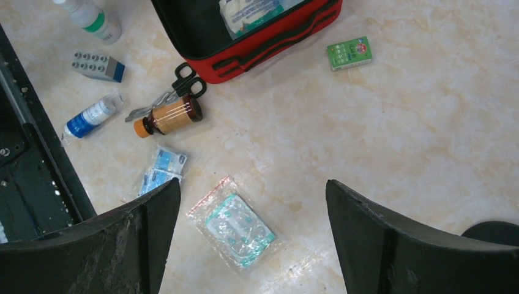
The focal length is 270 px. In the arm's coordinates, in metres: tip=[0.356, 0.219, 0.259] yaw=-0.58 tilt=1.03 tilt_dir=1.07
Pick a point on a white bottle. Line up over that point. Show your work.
White bottle: pixel (89, 16)
Going straight down, the gripper lands at: (276, 189)
Gap right in the image ≈ -0.282 m
Gap up in the image ≈ 0.257 m
Image right, in the arm's axes = (cos(yaw), sin(yaw)) = (cos(-0.58), sin(-0.58)) = (0.836, -0.548)
Image up, in the arm's axes = (-sin(yaw), cos(yaw)) = (0.548, 0.836)
Move = gap right × image right + gap up × image up = -0.282 × (0.836, -0.548) + 0.257 × (0.548, 0.836) = (-0.095, 0.369) m
Goal = tip + move = (0.356, 0.219) + (-0.095, 0.369) = (0.261, 0.588) m
Length of the move = √((-0.095)² + 0.369²) = 0.381 m
Lined up already (within 0.02 m)? 0.381 ≥ 0.02, so no
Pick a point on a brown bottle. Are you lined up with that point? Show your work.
Brown bottle: pixel (172, 116)
Going straight down, the gripper lands at: (276, 189)
Gap right in the image ≈ -0.148 m
Gap up in the image ≈ 0.102 m
Image right, in the arm's axes = (cos(yaw), sin(yaw)) = (cos(-0.58), sin(-0.58)) = (0.836, -0.548)
Image up, in the arm's axes = (-sin(yaw), cos(yaw)) = (0.548, 0.836)
Move = gap right × image right + gap up × image up = -0.148 × (0.836, -0.548) + 0.102 × (0.548, 0.836) = (-0.068, 0.166) m
Goal = tip + move = (0.356, 0.219) + (-0.068, 0.166) = (0.288, 0.385) m
Length of the move = √((-0.068)² + 0.166²) = 0.179 m
Lined up (within 0.02 m)? 0.179 ≥ 0.02, so no
